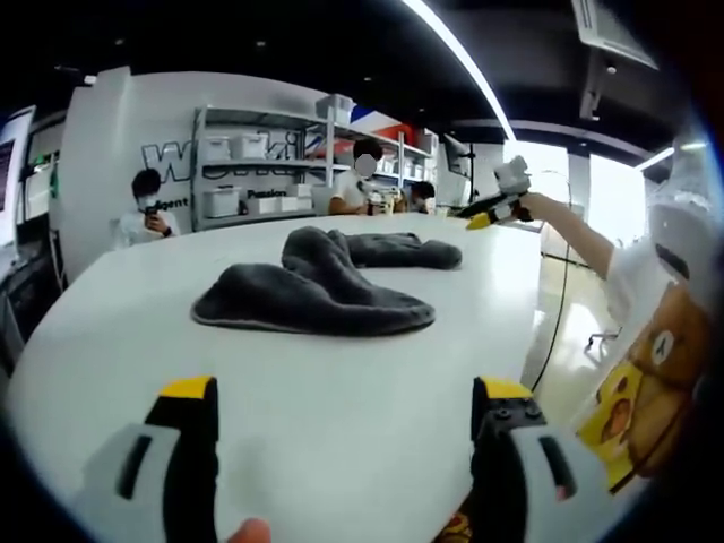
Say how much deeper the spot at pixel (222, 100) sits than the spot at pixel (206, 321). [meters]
1.741 m
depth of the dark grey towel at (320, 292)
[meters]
0.260 m
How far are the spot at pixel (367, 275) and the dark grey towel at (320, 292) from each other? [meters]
0.172 m
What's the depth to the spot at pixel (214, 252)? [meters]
0.559 m
